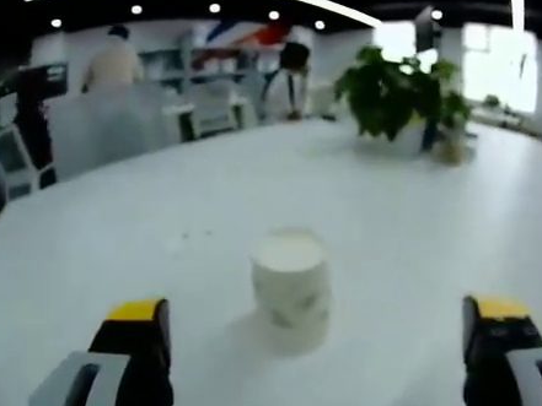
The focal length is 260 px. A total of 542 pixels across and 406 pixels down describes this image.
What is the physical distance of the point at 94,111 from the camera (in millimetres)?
685

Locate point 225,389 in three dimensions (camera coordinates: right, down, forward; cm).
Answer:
(-3.9, 13.8, 15.6)

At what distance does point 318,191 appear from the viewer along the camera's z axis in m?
0.460

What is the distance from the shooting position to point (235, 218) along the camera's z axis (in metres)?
0.391

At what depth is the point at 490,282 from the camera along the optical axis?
0.205m

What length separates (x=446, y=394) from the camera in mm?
119

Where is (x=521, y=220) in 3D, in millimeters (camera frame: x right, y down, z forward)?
(426, 38, 295)

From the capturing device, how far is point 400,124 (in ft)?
1.849

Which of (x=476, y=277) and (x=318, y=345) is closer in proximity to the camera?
(x=318, y=345)

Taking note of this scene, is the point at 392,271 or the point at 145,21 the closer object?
the point at 392,271

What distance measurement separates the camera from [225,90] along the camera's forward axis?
9.041ft

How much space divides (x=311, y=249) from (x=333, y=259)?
126 mm

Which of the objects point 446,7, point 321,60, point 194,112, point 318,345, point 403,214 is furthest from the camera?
point 321,60

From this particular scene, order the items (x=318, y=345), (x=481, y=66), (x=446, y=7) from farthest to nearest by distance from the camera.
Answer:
1. (x=481, y=66)
2. (x=446, y=7)
3. (x=318, y=345)

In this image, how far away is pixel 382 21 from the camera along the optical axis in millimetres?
4502

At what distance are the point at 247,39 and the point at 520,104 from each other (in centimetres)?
573.9

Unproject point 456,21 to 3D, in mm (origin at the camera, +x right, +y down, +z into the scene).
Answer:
(3569, -3664, 3279)

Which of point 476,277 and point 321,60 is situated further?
point 321,60

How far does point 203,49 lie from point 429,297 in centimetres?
539.3

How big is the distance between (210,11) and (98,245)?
5.493 metres

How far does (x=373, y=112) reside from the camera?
0.587 metres

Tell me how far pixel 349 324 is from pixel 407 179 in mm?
392

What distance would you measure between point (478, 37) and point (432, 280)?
5.746m
